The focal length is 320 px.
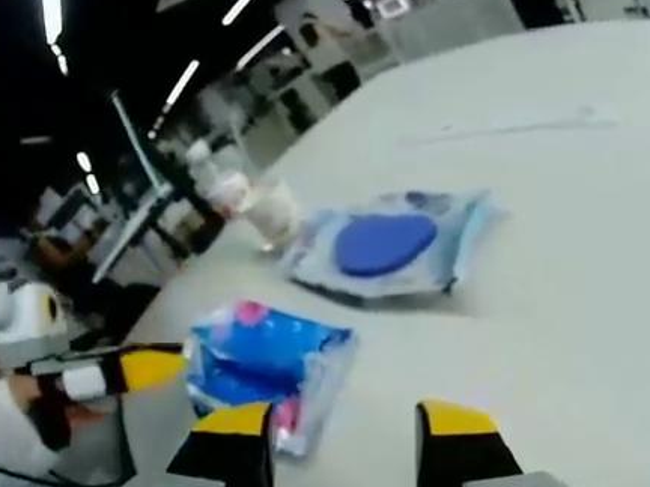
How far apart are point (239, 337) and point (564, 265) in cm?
25.3

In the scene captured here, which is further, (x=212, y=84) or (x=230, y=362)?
(x=212, y=84)

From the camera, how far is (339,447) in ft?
0.56

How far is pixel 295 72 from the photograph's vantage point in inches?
153.71

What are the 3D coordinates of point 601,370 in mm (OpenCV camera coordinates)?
(144, 64, 109)

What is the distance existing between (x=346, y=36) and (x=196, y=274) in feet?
9.58

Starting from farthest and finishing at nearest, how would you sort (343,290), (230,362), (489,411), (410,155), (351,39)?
(351,39) > (410,155) > (343,290) > (230,362) > (489,411)

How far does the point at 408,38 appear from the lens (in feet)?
3.00

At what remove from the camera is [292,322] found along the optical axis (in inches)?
10.08

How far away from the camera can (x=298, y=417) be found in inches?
7.66

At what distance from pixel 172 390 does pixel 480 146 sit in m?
0.47

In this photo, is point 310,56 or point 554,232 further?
point 310,56

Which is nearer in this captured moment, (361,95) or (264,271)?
(264,271)

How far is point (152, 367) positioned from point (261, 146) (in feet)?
14.60

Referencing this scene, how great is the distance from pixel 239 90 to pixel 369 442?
481.8cm

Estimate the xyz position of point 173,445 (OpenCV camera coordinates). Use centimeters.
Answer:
(-16.0, 20.6, 25.5)

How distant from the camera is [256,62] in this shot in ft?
12.80

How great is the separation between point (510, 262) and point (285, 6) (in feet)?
14.83

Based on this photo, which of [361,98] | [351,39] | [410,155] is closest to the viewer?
[410,155]

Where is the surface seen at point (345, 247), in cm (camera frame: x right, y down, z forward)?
(2.0, 0.4, 30.9)

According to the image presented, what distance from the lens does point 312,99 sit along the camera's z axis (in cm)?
409.0

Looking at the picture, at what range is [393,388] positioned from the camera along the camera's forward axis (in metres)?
0.18

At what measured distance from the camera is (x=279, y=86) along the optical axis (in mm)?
4086
